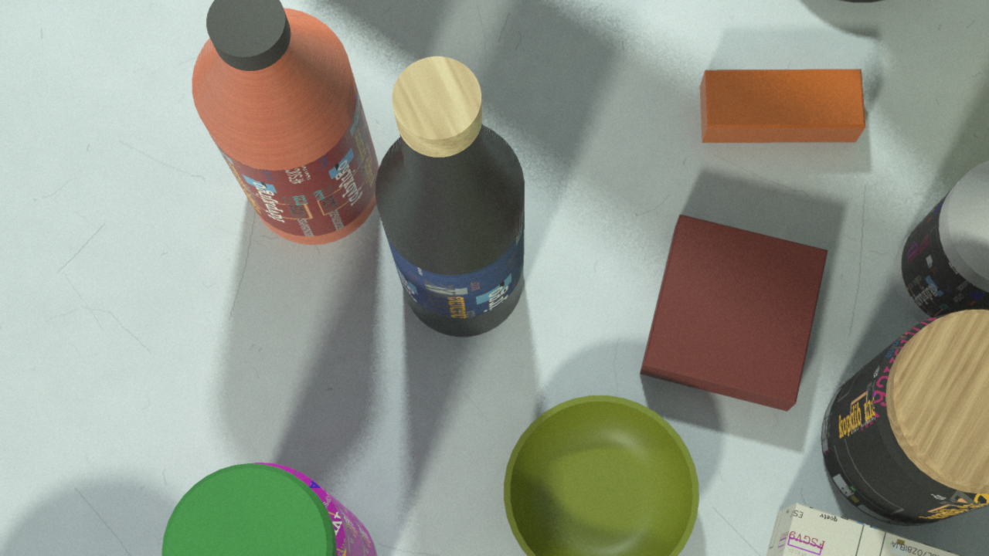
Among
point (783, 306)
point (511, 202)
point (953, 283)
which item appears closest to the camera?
point (511, 202)

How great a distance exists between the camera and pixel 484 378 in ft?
2.199

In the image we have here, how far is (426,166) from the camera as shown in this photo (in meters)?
0.485

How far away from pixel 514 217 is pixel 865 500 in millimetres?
218

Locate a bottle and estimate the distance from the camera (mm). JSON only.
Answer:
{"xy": [452, 202], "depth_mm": 513}

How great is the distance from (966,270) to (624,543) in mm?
198

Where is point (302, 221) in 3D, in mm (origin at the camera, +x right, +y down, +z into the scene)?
(-91, -27, 651)

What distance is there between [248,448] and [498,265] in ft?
0.567

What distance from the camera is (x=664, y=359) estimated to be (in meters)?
0.648

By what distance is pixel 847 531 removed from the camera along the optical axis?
1.969ft

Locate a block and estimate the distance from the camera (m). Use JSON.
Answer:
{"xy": [782, 106], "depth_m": 0.680}

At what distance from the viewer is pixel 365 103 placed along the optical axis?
70.9 centimetres

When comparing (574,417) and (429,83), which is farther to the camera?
(574,417)

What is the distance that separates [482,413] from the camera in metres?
0.666

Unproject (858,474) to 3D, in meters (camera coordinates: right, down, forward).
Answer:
(0.160, 0.087, 0.606)

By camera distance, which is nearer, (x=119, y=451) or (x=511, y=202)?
(x=511, y=202)

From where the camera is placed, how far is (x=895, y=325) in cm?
67.4

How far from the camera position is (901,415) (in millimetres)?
536

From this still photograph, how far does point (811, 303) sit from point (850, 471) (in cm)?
8.5
